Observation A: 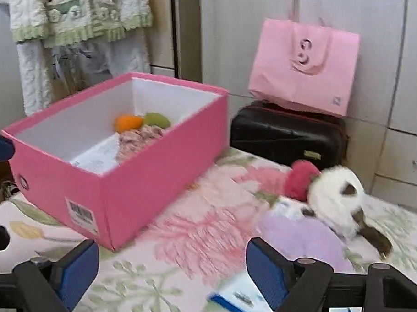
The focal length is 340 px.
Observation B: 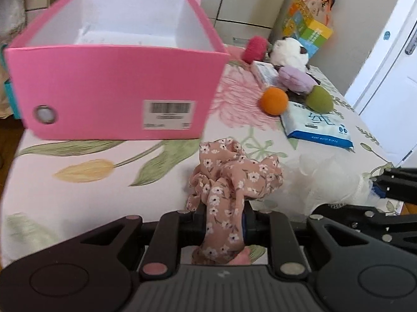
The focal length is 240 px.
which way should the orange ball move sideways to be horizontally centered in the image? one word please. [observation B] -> left
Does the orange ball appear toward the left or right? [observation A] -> left
